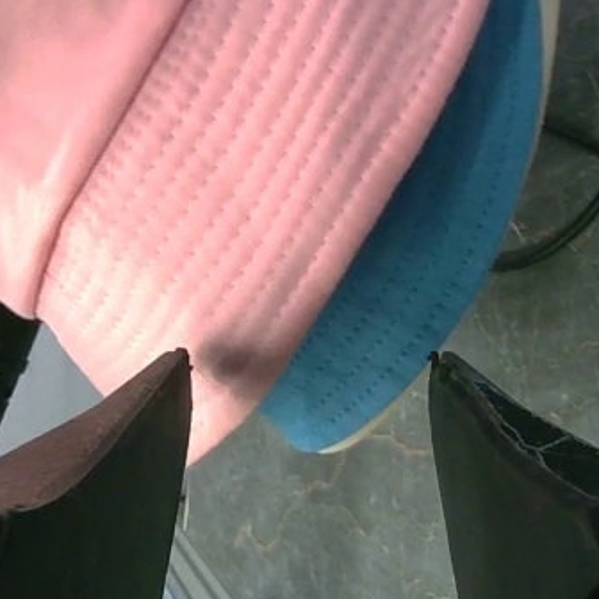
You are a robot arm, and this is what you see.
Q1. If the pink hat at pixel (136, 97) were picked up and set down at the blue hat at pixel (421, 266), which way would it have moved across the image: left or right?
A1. right

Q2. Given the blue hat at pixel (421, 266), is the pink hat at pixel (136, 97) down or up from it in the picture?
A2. up

